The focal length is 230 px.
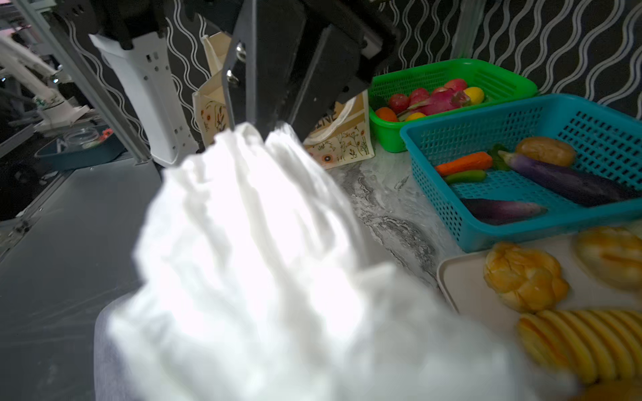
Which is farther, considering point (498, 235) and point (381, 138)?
point (381, 138)

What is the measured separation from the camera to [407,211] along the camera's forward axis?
1.444 ft

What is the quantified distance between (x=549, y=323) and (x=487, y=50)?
0.648m

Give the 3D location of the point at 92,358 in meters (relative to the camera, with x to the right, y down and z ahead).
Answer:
(-0.328, 0.232, 0.339)

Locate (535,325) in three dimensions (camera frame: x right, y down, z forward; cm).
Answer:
(26.5, 14.4, 26.3)

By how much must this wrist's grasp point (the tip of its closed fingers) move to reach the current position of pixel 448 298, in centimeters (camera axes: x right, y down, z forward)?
(19.8, 8.7, 22.2)

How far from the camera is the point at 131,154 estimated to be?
0.691 m

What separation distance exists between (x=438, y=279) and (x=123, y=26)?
0.498 m

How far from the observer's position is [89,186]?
658mm

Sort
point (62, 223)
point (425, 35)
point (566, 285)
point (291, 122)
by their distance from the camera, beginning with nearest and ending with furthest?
point (291, 122)
point (566, 285)
point (62, 223)
point (425, 35)

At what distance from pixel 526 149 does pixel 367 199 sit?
32.9 cm

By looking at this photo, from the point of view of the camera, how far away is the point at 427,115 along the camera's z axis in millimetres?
542

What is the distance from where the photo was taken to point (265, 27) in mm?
82

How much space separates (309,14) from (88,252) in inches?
25.55

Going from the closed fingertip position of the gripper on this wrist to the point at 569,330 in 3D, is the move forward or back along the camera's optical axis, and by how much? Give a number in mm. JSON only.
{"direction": "forward", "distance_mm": 155}

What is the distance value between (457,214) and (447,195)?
3.5cm

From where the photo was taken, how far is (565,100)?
17.22 inches

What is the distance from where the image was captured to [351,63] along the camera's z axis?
10.1 cm

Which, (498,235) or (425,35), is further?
(425,35)

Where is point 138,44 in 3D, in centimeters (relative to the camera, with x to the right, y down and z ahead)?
(-20.1, -16.5, 26.3)

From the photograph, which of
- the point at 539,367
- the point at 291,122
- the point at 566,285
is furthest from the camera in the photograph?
the point at 566,285

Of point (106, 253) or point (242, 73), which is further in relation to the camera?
point (106, 253)

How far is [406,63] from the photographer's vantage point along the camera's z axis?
0.685m

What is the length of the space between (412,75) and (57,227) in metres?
1.021

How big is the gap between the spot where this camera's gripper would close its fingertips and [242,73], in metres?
0.116

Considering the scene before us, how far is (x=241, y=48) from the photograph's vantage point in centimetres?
10.4

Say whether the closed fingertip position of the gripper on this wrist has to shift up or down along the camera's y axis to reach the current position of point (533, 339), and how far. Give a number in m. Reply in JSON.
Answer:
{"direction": "down", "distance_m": 0.104}
